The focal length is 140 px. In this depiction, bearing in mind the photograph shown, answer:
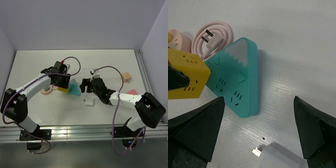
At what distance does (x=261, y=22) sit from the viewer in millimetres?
285

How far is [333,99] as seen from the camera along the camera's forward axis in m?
0.201

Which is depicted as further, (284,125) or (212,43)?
(212,43)

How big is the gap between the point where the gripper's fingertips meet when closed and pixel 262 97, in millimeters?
101

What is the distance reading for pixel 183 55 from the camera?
22.2 cm

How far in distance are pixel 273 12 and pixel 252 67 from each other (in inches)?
5.39

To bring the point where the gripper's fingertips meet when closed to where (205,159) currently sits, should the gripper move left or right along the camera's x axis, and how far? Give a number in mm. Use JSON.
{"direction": "left", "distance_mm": 42}

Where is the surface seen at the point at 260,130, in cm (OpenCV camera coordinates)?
(1.5, 8.0, 23.8)

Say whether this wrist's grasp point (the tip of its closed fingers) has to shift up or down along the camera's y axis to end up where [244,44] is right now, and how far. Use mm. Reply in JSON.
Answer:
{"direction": "up", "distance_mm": 82}

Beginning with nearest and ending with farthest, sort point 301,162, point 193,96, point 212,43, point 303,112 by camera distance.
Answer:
point 303,112 < point 301,162 < point 193,96 < point 212,43

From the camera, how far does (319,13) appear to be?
0.239 metres

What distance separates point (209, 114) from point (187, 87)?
0.121 m

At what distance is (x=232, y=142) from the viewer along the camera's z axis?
0.254 meters

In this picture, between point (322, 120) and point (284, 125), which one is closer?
point (322, 120)

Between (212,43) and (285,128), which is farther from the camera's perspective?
(212,43)

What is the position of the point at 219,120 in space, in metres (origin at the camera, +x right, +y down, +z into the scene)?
(-0.032, 0.036, 0.138)

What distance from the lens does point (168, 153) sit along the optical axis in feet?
0.224

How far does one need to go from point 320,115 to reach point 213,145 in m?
0.093

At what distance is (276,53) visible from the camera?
10.10 inches

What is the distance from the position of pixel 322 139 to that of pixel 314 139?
14mm

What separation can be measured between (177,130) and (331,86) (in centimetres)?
21.1

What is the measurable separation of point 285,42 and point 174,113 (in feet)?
0.949

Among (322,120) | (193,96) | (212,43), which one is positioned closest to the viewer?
(322,120)

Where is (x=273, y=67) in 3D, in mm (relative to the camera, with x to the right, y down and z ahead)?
(41, -31, 253)

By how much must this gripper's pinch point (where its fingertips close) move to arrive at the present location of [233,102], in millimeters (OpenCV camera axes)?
(-38, 13, 86)

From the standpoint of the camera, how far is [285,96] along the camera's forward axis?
0.764 feet

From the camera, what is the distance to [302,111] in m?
0.112
